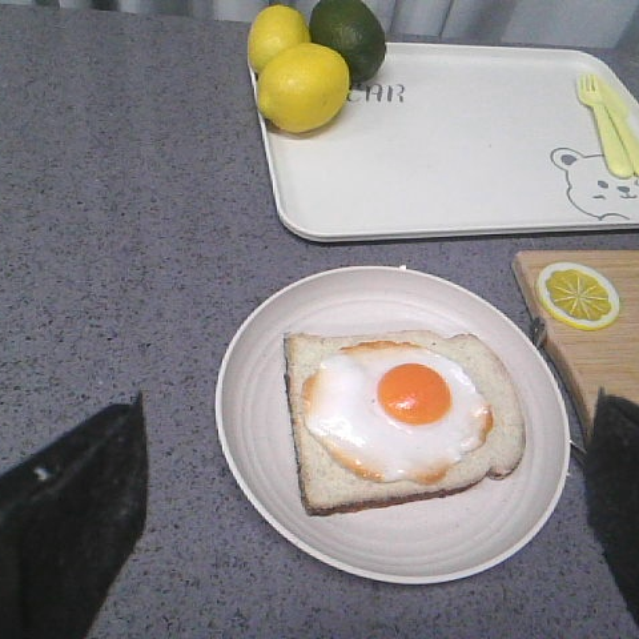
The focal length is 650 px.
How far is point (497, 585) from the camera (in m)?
0.335
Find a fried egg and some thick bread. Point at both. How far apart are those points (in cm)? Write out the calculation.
Fried egg: pixel (394, 409), depth ≈ 36.1 cm
Thick bread: pixel (332, 489), depth ≈ 33.6 cm
Offset in the image plane ≈ 4.9 cm
Depth offset = 36.1 − 33.6 = 2.5 cm
Distance = √(offset in the image plane² + depth offset²) = √(4.9² + 2.5²) = 5.5 cm
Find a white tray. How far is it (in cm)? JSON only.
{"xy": [465, 140], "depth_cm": 58.4}
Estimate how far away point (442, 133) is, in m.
0.586
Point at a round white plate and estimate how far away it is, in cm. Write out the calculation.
Position in the image: (435, 539)
Edges: (230, 343), (554, 505)
Span in the image = √((554 − 230)² + (505 − 343)²) = 362 px
Physical span ≈ 19.4 cm
Distance = focal length × physical span / span in the image = 650 × 19.4 / 362 = 34.8 cm
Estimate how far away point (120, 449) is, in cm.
9.1
